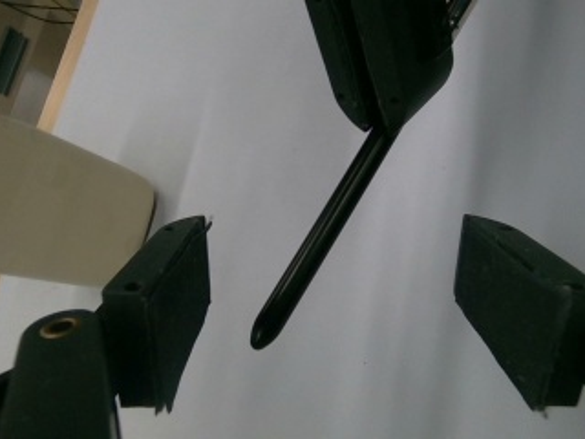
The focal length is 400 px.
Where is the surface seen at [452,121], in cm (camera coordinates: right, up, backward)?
(7.5, 4.6, -18.5)

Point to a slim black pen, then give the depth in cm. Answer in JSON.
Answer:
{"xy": [322, 240], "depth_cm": 10.7}

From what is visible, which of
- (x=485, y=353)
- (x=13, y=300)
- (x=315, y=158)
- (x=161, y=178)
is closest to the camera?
(x=485, y=353)

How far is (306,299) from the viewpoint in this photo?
20.1 centimetres

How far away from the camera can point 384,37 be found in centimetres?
8.9

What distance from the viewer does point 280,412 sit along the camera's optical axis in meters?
0.191

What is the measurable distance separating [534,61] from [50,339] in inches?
7.95

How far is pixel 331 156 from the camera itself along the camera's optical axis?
0.707 ft

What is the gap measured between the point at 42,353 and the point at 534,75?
7.85 inches

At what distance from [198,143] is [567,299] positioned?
24.8cm

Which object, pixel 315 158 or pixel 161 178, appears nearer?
pixel 315 158

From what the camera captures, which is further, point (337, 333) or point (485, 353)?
point (337, 333)

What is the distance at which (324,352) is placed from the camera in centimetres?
18.8

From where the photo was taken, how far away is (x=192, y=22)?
0.319 metres

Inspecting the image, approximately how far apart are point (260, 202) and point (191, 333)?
150 mm

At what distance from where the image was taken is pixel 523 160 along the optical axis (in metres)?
0.165

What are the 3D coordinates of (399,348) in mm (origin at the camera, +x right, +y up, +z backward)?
(46, -56, -171)

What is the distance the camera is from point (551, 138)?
0.162 meters
